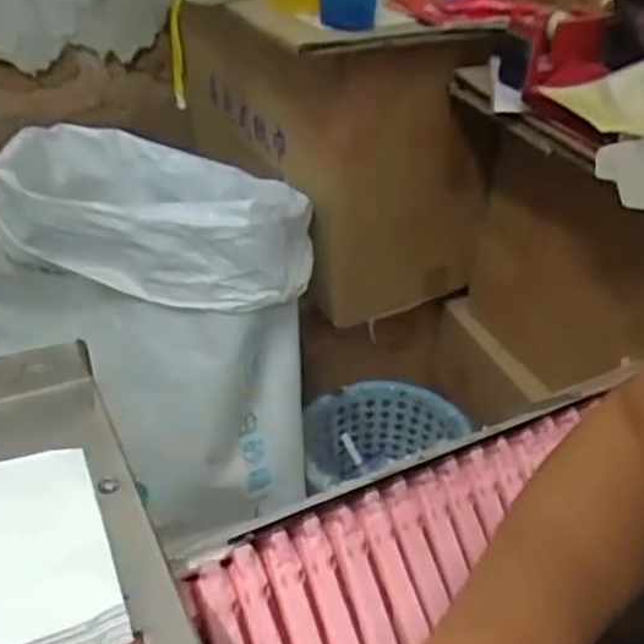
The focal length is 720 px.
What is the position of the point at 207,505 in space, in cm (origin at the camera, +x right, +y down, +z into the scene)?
(-13.8, 22.7, 91.2)

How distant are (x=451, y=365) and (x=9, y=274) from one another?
0.699m

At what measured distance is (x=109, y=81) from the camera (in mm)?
1476

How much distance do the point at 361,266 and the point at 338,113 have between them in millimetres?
251

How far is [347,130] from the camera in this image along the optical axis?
88.4 centimetres

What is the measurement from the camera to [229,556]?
0.388 metres

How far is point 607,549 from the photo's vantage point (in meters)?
0.288

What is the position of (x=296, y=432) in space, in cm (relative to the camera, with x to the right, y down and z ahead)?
(-3.0, 14.6, 95.5)

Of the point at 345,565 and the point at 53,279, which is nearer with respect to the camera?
the point at 345,565

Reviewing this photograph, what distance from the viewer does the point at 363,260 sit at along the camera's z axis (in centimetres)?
104.1

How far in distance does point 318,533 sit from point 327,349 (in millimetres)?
787

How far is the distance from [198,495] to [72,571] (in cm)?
60.4

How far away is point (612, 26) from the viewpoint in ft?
2.836

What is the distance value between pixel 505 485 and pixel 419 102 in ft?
1.905

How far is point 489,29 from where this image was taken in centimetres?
84.2

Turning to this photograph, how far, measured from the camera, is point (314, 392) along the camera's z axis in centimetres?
121.9

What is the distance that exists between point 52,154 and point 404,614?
82.8 cm

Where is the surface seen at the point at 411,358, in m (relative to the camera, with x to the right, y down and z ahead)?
(0.157, 0.062, 1.224)

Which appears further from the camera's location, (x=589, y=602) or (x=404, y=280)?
(x=404, y=280)

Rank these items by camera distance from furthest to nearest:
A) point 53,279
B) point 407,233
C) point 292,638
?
point 407,233 → point 53,279 → point 292,638

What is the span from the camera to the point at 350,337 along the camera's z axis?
1.178 metres

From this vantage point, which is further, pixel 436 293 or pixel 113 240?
pixel 436 293

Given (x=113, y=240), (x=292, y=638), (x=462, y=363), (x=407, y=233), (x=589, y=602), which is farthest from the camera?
(x=462, y=363)
